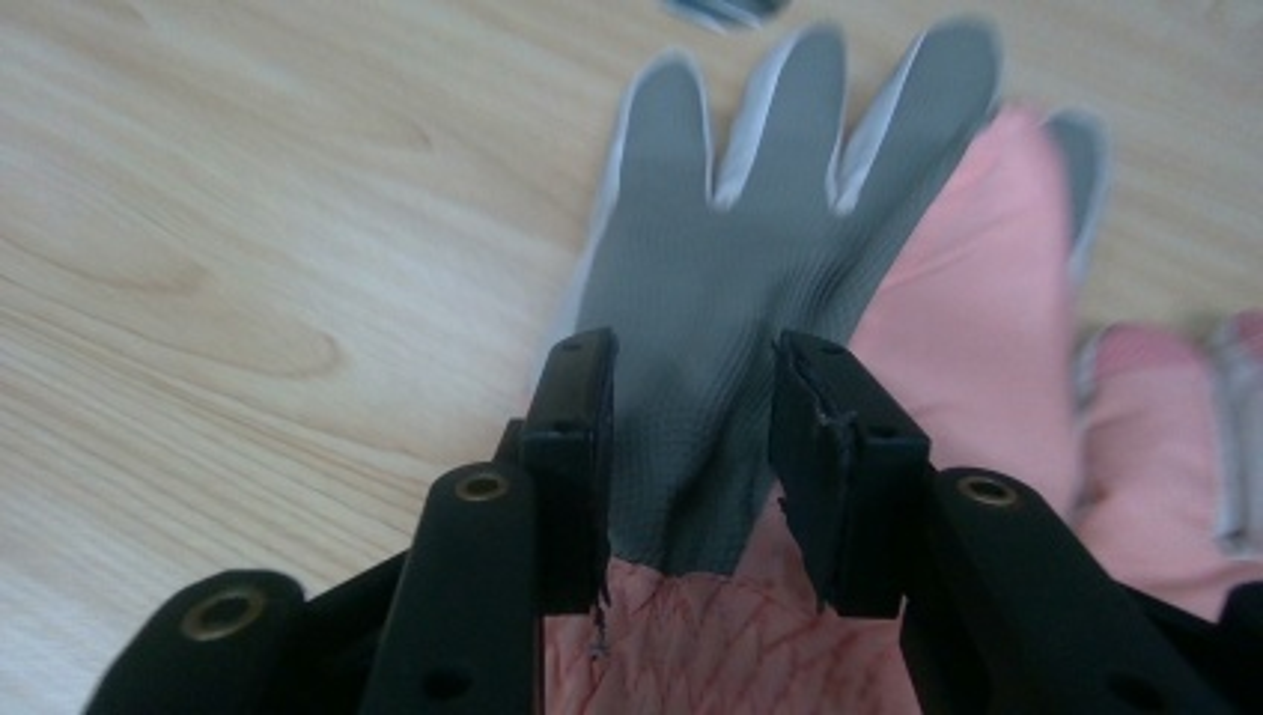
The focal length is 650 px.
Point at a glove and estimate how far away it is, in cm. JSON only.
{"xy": [731, 260], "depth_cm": 15.8}
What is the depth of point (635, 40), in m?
0.193
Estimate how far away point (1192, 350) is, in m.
0.140
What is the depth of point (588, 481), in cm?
7.5
